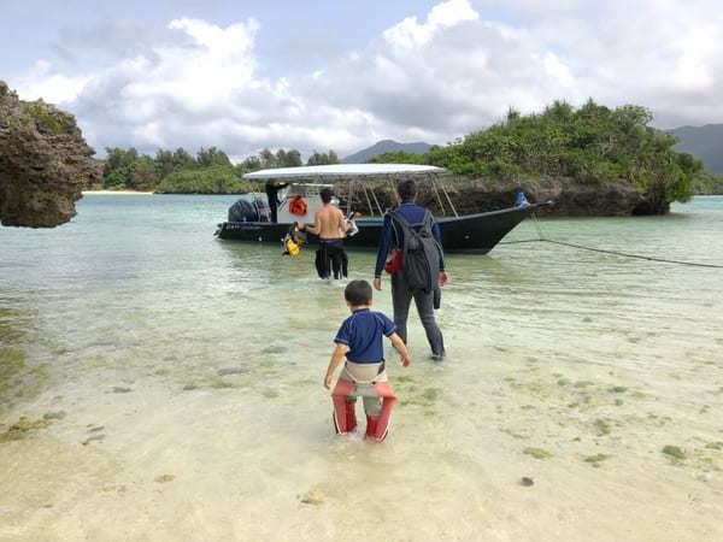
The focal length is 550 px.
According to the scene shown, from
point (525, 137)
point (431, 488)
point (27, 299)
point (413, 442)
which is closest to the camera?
point (431, 488)

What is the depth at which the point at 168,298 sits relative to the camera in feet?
30.8

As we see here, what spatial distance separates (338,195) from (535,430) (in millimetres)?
15268

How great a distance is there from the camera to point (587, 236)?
73.4 ft

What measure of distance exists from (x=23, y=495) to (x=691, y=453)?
407cm

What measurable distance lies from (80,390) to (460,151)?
34.0m

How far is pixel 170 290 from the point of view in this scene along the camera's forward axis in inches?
400

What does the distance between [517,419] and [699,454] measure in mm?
1169

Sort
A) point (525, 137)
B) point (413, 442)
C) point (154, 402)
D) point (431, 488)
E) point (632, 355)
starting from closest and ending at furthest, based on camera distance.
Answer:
point (431, 488) → point (413, 442) → point (154, 402) → point (632, 355) → point (525, 137)

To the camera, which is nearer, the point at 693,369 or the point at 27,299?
the point at 693,369

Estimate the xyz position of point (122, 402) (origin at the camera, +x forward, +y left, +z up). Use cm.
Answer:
(449, 197, -109)

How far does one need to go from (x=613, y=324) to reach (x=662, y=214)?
1404 inches

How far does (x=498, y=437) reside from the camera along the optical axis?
12.5 ft

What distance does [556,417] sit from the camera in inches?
163

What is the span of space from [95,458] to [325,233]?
7.27 metres

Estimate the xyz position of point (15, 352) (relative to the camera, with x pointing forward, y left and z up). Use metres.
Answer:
(5.98, 3.80, -0.89)

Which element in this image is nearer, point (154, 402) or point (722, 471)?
point (722, 471)

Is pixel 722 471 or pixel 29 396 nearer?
pixel 722 471

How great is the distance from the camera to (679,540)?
2660 millimetres

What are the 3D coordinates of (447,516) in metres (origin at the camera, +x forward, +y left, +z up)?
(2.87, -0.45, -1.29)

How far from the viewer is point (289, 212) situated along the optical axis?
18641mm

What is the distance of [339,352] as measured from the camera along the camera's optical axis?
350 centimetres

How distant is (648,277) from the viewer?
439 inches
